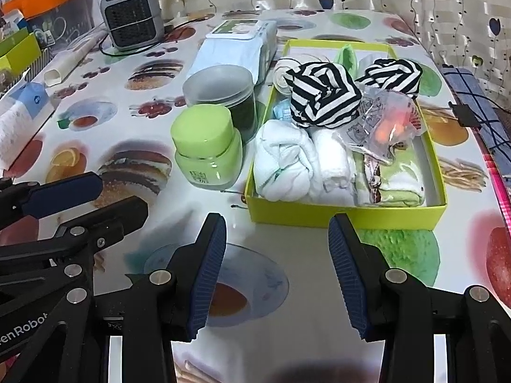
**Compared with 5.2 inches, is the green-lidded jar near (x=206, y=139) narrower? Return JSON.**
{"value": true}

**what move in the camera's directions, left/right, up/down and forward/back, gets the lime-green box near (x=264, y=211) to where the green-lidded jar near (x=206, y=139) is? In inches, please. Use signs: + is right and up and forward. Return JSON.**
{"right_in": -1.7, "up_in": 2.1, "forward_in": 0.0}

